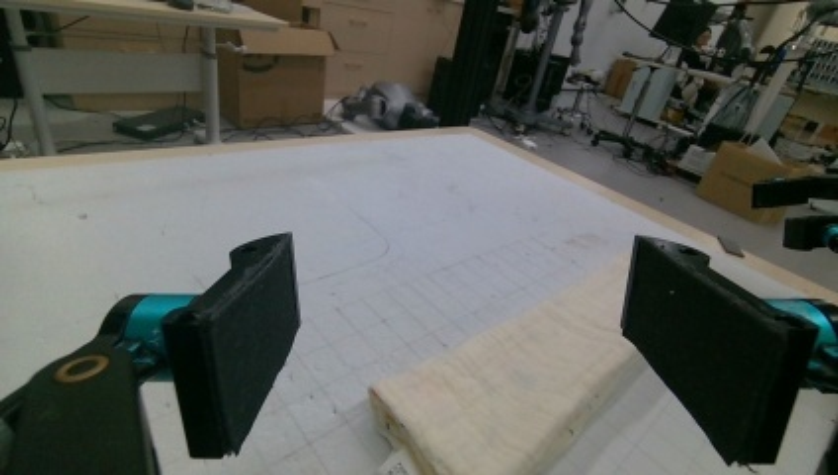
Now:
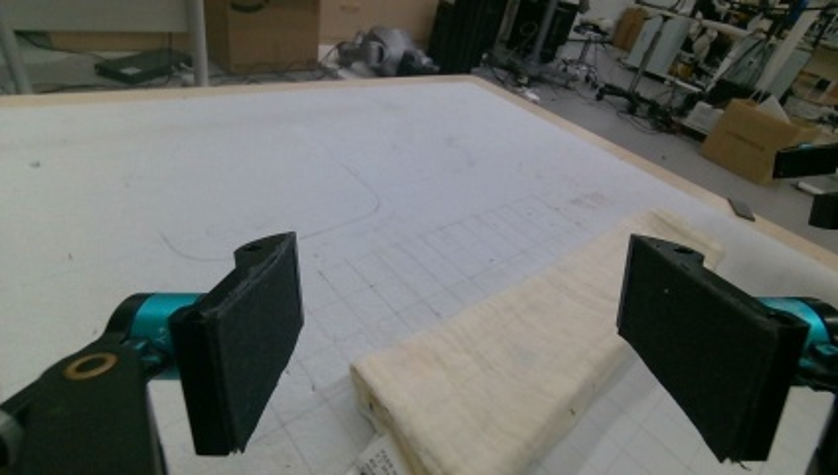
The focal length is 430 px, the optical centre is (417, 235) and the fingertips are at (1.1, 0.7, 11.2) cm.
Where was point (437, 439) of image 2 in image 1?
[448, 450]
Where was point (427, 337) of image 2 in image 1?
[437, 363]
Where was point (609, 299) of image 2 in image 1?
[602, 329]
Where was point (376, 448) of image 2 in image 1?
[393, 461]
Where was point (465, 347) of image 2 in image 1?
[471, 372]
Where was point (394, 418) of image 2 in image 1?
[409, 432]
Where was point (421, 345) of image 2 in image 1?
[431, 370]
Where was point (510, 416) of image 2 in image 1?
[513, 432]
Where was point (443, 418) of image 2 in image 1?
[453, 433]
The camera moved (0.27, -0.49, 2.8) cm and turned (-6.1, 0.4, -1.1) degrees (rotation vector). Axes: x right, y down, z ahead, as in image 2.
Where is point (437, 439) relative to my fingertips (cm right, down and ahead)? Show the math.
Match in image 1: (448, 450)
Lens distortion: small
Without the rotation = (448, 450) rotated by (6.1, -0.4, 1.1) degrees = (440, 396)
Shift in y = 396 − 439 = -43 px
Pixels from centre = 396 − 235 = 161 px
Depth = (focal length × move down − pixels from centre × move ahead) / shift = (430 × (-0.49) − 161 × 2.8) / (-43) = (-210.7 − 450.8) / (-43) = -661.5 / (-43) = 15.4 cm
Right of the camera = (x − centre x) × depth / focal length = (437 − 417) × 15.4 / 430 = 0.7 cm
Down from the camera = (y − centre y) × depth / focal length = (439 − 235) × 15.4 / 430 = 7.3 cm
From the fingertips = (right, down, depth) − fingertips = (0.7, 7.3, 15.4) − (1.1, 0.7, 11.2) = (-0.4, 6.6, 4.2) cm
Between the fingers? no
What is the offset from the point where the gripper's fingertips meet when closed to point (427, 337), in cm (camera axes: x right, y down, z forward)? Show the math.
Match in image 1: (437, 363)
Lens distortion: small
Without the rotation = (437, 363) rotated by (6.1, -0.4, 1.1) degrees = (432, 315)
Shift in y = 315 − 337 = -22 px
Pixels from centre = 315 − 235 = 80 px
Depth = (focal length × move down − pixels from centre × move ahead) / shift = (430 × (-0.49) − 80 × 2.8) / (-22) = (-210.7 − 224) / (-22) = -434.7 / (-22) = 19.8 cm
Right of the camera = (x − centre x) × depth / focal length = (427 − 417) × 19.8 / 430 = 0.5 cm
Down from the camera = (y − centre y) × depth / focal length = (337 − 235) × 19.8 / 430 = 4.7 cm
From the fingertips = (right, down, depth) − fingertips = (0.5, 4.7, 19.8) − (1.1, 0.7, 11.2) = (-0.6, 4.0, 8.6) cm
Between the fingers? no
